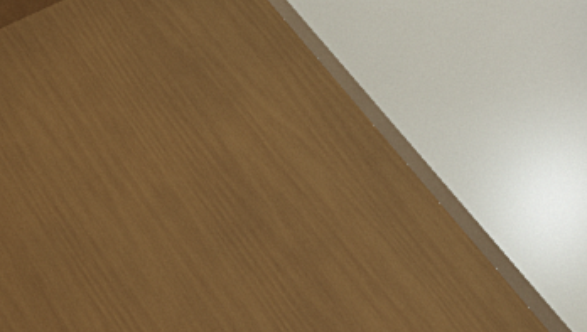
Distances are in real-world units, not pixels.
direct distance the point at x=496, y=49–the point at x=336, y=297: 132 mm.
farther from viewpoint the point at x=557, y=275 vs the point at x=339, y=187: The point at x=339, y=187.
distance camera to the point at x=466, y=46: 364 mm.
